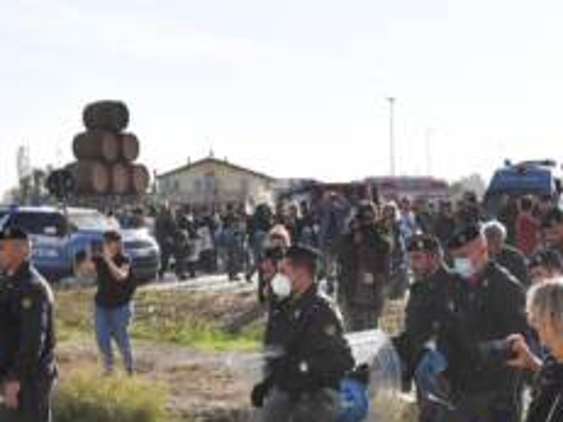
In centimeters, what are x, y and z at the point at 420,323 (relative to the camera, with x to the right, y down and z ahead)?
(87, 70, 792)

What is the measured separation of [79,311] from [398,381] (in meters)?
11.1

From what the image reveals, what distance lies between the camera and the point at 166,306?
22072 mm

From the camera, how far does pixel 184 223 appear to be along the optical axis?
101 ft

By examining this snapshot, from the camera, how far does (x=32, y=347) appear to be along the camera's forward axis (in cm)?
787

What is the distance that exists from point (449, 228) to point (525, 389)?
49.8ft

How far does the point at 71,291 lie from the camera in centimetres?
2235

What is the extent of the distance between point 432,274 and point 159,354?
9209 millimetres

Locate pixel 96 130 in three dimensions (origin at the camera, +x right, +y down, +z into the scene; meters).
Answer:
(-1.74, -0.75, 12.31)

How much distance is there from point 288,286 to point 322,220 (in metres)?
16.4

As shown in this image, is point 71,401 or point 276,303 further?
point 71,401

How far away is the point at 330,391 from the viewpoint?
7154 mm

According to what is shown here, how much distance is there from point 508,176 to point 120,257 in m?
14.8

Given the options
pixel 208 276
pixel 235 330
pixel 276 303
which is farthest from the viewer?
pixel 208 276

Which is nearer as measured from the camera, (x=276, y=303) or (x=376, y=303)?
(x=276, y=303)

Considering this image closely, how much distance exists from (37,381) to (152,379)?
6.11 metres

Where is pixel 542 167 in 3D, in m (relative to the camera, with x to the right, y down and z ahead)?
(5.44, -0.92, 26.59)

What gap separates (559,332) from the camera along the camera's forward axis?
4.79 m

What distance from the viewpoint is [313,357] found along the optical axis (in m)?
7.02

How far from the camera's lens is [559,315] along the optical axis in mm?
4791

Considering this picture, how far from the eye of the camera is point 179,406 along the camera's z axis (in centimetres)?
1282

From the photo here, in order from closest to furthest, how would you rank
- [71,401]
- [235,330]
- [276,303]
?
[276,303] < [71,401] < [235,330]

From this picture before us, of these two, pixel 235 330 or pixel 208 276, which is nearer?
pixel 235 330
